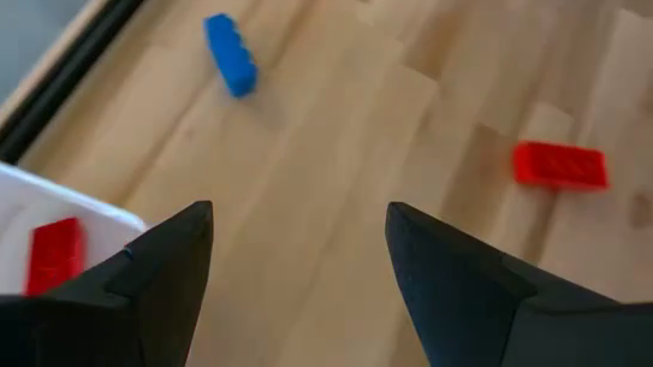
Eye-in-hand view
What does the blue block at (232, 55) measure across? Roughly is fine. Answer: 3 centimeters or so.
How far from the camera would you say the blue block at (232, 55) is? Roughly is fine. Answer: 32 centimeters from the camera.
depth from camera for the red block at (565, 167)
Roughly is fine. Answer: Approximately 31 centimeters.
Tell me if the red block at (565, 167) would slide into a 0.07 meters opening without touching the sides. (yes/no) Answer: yes
